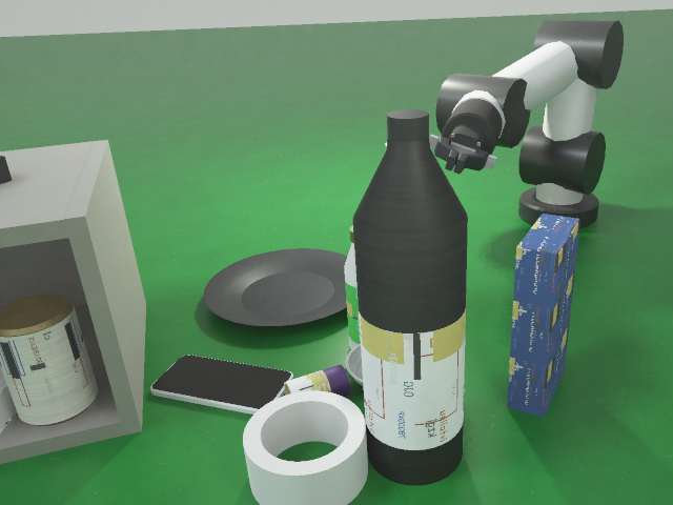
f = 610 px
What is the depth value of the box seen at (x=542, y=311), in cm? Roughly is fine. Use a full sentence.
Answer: The distance from the camera to the box seen at (x=542, y=311) is 54 cm.
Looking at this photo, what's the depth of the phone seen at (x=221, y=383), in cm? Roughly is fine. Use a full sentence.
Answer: The phone seen at (x=221, y=383) is at a depth of 67 cm.
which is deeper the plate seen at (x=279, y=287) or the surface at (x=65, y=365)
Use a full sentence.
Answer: In this photo, of the plate seen at (x=279, y=287) and the surface at (x=65, y=365), the more distant one is the plate seen at (x=279, y=287).
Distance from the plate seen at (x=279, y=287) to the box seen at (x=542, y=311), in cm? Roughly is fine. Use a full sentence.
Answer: The vector from the box seen at (x=542, y=311) to the plate seen at (x=279, y=287) has a length of 42 cm.
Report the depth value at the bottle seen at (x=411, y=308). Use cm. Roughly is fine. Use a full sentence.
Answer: Measured from the camera, the bottle seen at (x=411, y=308) is 45 cm away.
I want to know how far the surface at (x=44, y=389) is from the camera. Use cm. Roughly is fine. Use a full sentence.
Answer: The range from the camera to the surface at (x=44, y=389) is 59 cm.
